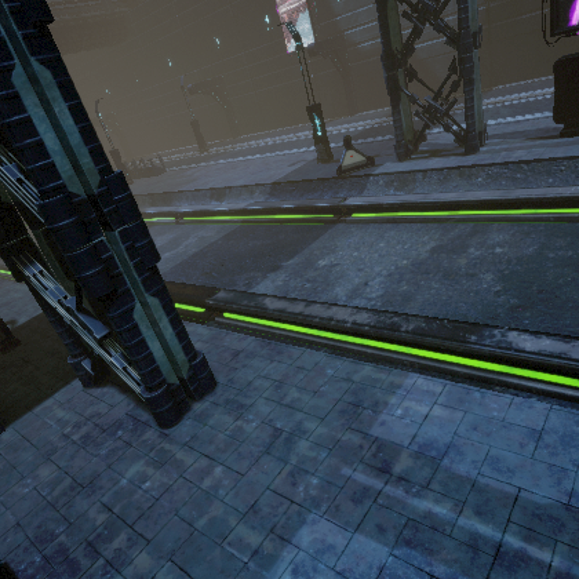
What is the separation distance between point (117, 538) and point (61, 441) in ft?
8.86

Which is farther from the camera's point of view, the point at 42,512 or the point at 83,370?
the point at 83,370

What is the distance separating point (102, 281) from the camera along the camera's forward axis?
5689mm

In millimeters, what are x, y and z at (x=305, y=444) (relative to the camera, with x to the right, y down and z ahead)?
(208, 2060, 5729)

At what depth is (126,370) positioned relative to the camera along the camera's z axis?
6.90 metres

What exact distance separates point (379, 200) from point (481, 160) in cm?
342

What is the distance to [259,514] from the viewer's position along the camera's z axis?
4.96 metres

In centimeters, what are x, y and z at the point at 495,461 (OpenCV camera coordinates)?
(227, 190, 478)

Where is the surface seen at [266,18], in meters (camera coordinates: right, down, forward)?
(-1.64, -19.30, 32.68)

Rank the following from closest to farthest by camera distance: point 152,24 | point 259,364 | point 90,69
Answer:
point 259,364 → point 152,24 → point 90,69

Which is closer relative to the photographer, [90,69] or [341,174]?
[341,174]

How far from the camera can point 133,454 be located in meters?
6.46

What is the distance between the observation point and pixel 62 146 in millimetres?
5468

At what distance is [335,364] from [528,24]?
25.2m

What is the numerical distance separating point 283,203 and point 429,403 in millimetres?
13207

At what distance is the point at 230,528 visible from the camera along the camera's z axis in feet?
16.1

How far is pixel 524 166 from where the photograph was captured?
44.1ft

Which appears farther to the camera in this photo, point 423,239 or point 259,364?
point 423,239

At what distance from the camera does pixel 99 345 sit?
7.01m

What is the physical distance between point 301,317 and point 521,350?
4304 millimetres

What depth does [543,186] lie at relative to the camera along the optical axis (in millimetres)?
12161

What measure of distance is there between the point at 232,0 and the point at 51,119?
1348 inches

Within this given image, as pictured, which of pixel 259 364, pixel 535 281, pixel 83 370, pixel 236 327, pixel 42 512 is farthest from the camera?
pixel 236 327
